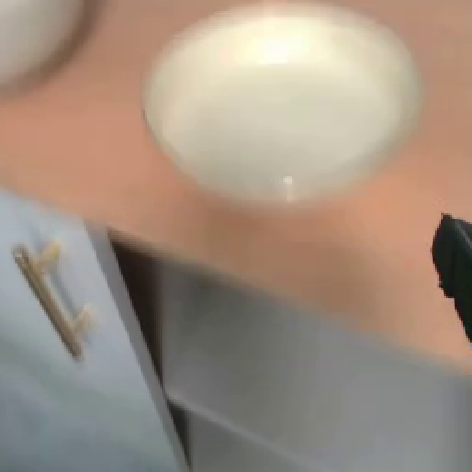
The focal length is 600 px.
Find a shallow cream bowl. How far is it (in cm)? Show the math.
Pixel: (281, 94)
Endpoints: (144, 102), (419, 102)
Span in the image = 419 − 144 = 275 px
True span ≈ 15.4 cm
Distance = focal length × true span ÷ span in the image = 600 × 15.4 ÷ 275 = 33.6 cm
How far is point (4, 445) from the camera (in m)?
1.036
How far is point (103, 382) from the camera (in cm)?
66.1
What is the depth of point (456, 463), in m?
0.546
